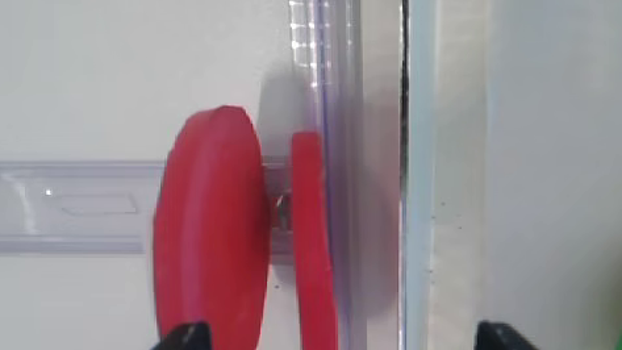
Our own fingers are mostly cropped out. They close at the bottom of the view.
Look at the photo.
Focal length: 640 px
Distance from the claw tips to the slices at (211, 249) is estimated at 4.8 centimeters.
